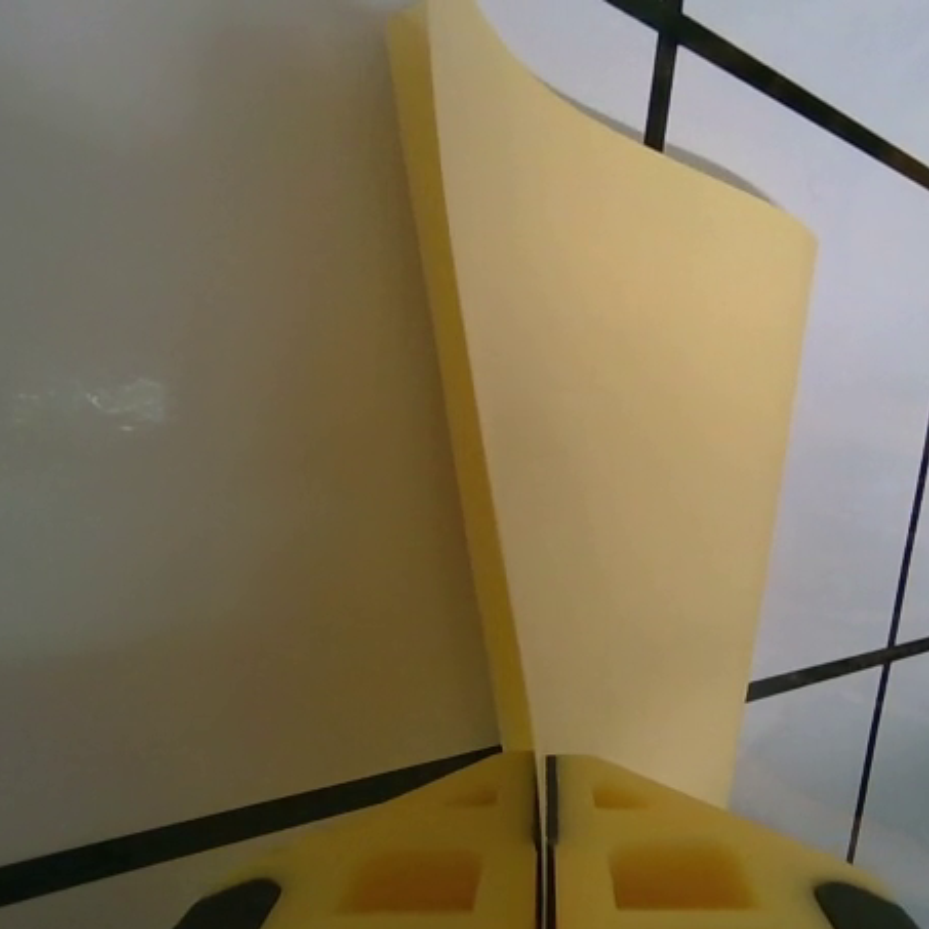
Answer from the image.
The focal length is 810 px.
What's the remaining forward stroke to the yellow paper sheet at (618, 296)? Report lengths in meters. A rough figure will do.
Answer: It's 0.04 meters.
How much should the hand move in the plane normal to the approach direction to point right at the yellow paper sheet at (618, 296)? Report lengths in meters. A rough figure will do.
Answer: Move the gripper 0.01 meters right and 0.05 meters up.
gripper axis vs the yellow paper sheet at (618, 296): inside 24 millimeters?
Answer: No
